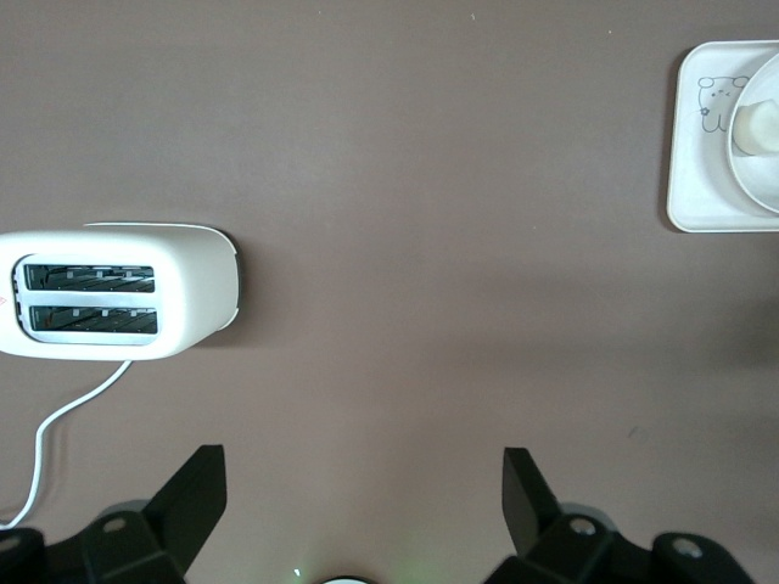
how far do I still have to push forward to be even with the toaster at (x=123, y=292)
(Unit: inches) Number only. 12.0
Which direction, left or right, aligns the end effector with the toaster at (x=123, y=292)? left
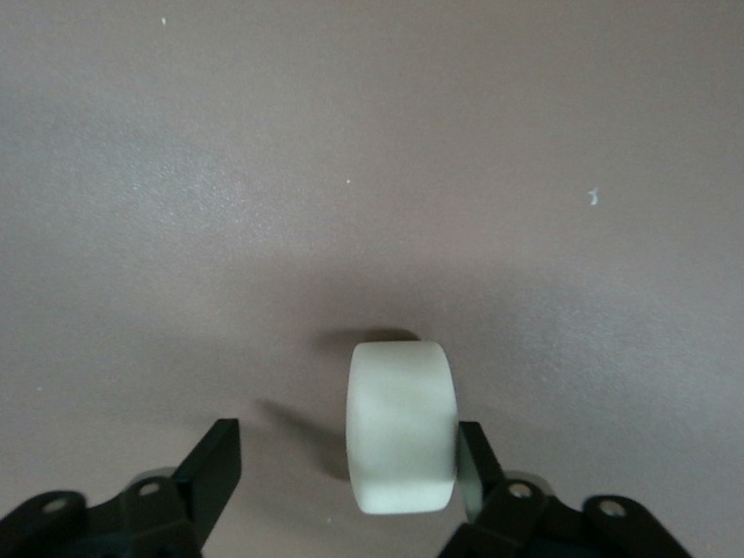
Which direction, left or right, aligns the end effector with the bun at (x=398, y=424)? right
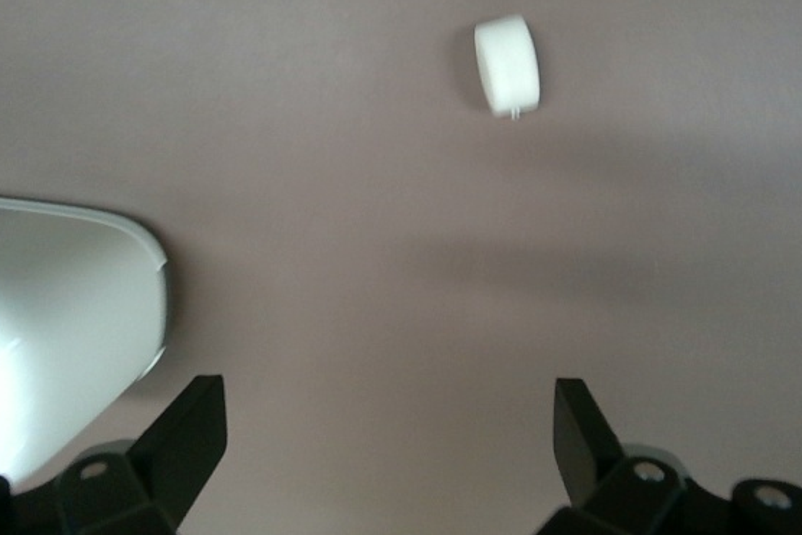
Which direction, left or right, aligns the end effector with the toaster at (x=46, y=323)? left
